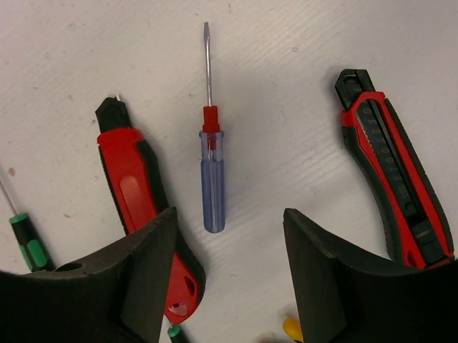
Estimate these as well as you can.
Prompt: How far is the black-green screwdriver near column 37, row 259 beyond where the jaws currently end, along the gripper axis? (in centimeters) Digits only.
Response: 0.7

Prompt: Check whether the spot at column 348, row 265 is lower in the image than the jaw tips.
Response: yes

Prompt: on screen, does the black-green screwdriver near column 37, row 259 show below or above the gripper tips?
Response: below

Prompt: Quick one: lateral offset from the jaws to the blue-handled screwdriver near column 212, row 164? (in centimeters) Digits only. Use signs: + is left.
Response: +1.1

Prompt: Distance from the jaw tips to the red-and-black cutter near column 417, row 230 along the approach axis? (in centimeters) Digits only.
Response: 1.0

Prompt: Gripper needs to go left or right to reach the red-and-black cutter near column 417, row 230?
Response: right

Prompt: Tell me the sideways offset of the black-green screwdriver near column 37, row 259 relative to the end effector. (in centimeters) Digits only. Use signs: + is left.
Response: +13.8

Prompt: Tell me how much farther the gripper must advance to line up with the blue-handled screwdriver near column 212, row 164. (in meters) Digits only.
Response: 0.043

